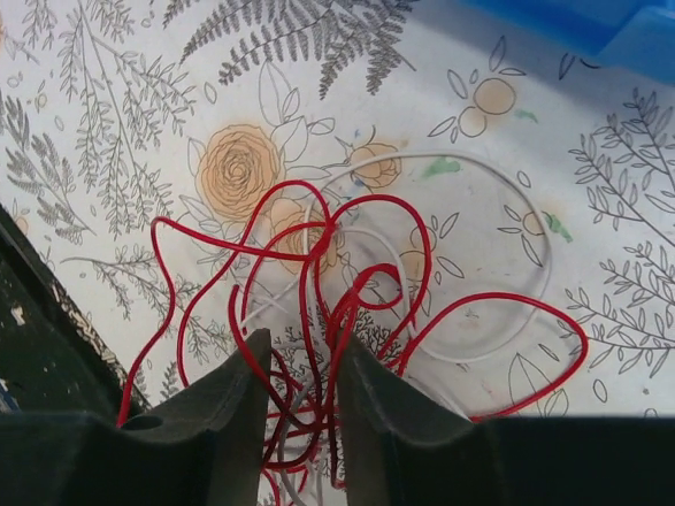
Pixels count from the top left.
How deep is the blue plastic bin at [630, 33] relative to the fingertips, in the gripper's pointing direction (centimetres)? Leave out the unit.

2.0

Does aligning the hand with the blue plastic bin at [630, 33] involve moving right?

Yes

